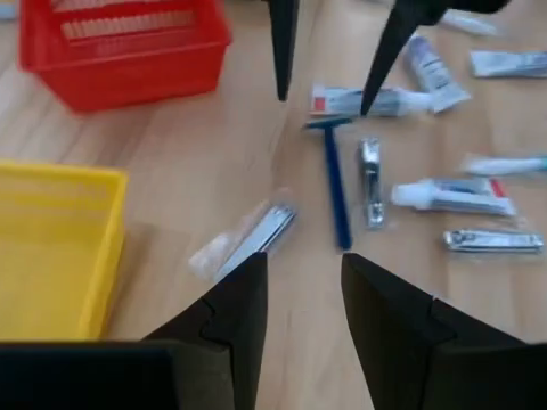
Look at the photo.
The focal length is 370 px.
Operator: Is the toothpaste tube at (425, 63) to the right of the yellow bin at (15, 226) or to the left of it, in the image?
(a) left (b) right
Robot: (b)
Operator: If the robot picked up the toothpaste tube and carried it over to the yellow bin at (15, 226), would it move up or down in the image?
(a) up (b) down
Robot: (b)
